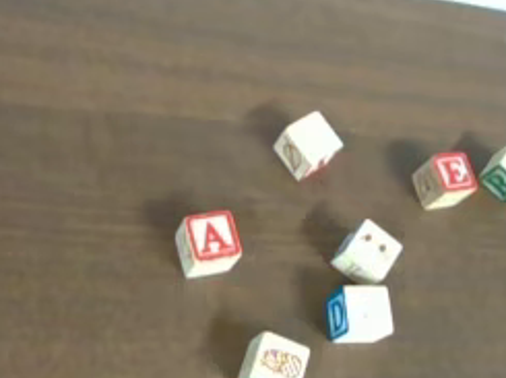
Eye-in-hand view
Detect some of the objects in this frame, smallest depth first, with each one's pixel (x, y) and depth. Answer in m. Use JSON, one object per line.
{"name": "white letter block", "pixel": [207, 244], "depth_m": 0.404}
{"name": "white letter block", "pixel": [356, 312], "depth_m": 0.419}
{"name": "white letter block", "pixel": [368, 253], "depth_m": 0.438}
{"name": "white letter block", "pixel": [308, 143], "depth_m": 0.457}
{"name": "white letter block", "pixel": [447, 180], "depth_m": 0.483}

